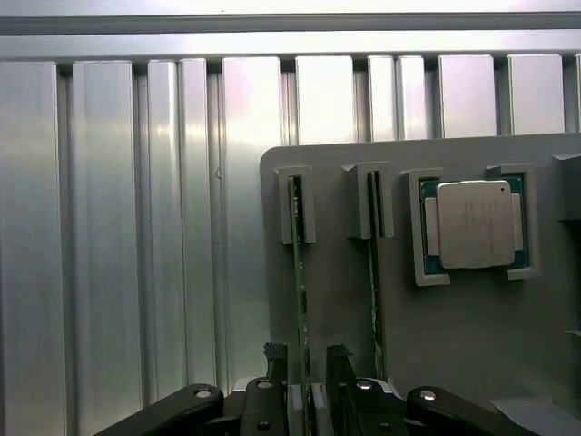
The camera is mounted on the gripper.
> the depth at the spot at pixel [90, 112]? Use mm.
It's roughly 189 mm from the lens.
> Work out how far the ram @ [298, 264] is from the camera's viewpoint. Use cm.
Roughly 16.4 cm from the viewpoint.
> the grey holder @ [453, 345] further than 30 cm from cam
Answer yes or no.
no
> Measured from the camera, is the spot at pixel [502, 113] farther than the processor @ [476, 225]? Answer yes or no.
yes
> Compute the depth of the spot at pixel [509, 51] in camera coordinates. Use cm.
Close to 19.9 cm.
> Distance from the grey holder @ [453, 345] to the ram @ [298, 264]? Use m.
Around 0.098 m, point to point.
